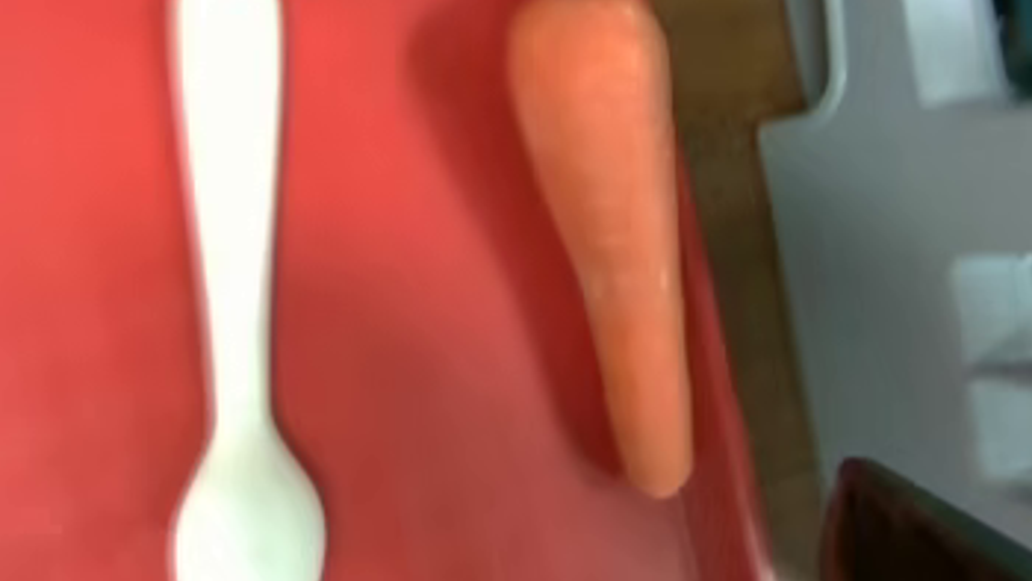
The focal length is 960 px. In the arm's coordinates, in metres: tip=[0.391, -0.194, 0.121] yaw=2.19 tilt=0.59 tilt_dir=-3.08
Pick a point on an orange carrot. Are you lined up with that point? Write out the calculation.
Orange carrot: at (588, 63)
Going straight down, the gripper lands at: (202, 342)
Offset right in the image ≈ 0.080 m
Offset up in the image ≈ 0.062 m
Image right, in the arm's axes = (cos(yaw), sin(yaw)) = (cos(2.19), sin(2.19)) = (-0.580, 0.814)
Image up, in the arm's axes = (-sin(yaw), cos(yaw)) = (-0.814, -0.580)
Move = offset right × image right + offset up × image up = 0.080 × (-0.580, 0.814) + 0.062 × (-0.814, -0.580) = (-0.097, 0.029) m
Goal = tip + move = (0.391, -0.194) + (-0.097, 0.029) = (0.294, -0.165) m
Length of the move = √((-0.097)² + 0.029²) = 0.101 m
Lined up (within 0.02 m)? 0.101 ≥ 0.02, so no
